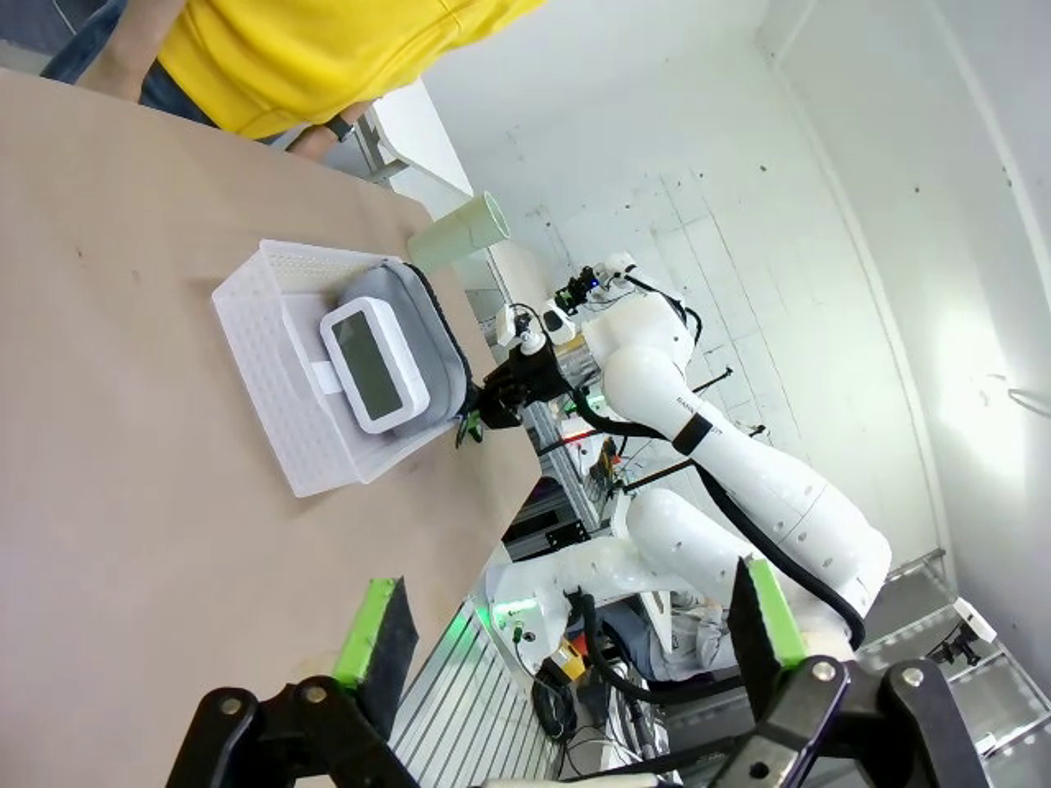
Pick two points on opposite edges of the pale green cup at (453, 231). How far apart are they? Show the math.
Real size ≈ 7.7 cm
Opposite edges: (445, 215), (466, 256)
Size in the image = √((466 - 445)² + (256 - 215)²) = 46 px
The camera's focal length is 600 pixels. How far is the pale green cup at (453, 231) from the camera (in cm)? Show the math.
Distance = focal length · real size / size in the image = 600 · 7.7 / 46 = 100.4 cm
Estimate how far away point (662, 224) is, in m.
3.328
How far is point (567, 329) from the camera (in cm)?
82.0
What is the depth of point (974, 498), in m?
2.751
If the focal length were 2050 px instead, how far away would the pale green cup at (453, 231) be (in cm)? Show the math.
Distance = focal length · real size / size in the image = 2050 · 7.7 / 46 = 343.2 cm
